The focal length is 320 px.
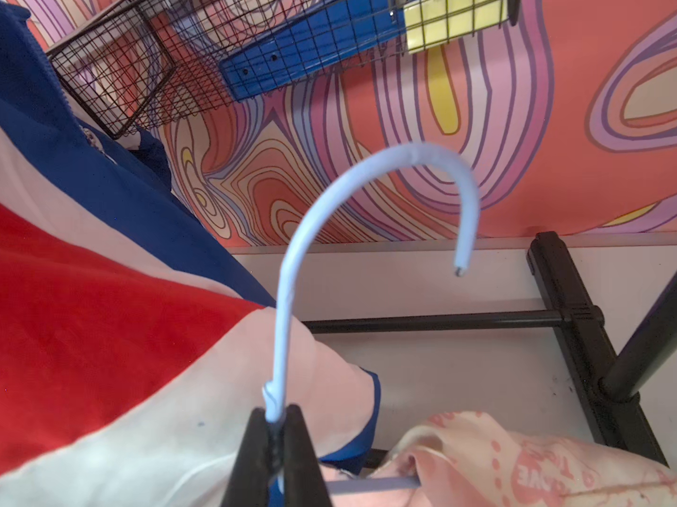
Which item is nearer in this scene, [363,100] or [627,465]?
[627,465]

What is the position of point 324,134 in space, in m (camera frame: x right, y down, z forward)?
(-0.025, -0.171, 0.486)

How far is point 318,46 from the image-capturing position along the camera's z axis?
0.750ft

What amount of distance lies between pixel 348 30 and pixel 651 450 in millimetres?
415

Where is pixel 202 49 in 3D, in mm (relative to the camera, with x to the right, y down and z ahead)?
(-193, -270, 412)

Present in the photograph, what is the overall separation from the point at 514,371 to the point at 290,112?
0.434 meters

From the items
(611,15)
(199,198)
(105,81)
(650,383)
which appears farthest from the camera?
(199,198)

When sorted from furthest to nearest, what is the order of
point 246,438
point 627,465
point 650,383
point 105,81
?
point 105,81
point 650,383
point 627,465
point 246,438

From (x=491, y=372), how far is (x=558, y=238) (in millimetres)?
190

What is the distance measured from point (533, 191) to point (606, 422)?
0.880ft

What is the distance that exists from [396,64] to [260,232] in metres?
0.417

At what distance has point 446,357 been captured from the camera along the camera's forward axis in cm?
45.5

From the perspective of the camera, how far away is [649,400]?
386 millimetres

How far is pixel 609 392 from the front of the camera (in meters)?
0.354

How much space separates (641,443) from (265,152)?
53.8 centimetres

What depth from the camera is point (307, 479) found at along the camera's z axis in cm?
6.7

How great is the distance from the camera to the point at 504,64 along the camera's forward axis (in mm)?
384

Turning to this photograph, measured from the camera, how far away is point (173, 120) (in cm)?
49.1

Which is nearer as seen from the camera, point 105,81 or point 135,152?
point 135,152

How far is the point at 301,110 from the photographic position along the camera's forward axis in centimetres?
46.5

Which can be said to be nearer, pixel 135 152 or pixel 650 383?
pixel 135 152

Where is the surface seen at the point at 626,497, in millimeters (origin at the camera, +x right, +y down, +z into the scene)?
(166, 135, 229)

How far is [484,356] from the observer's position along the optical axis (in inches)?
17.54
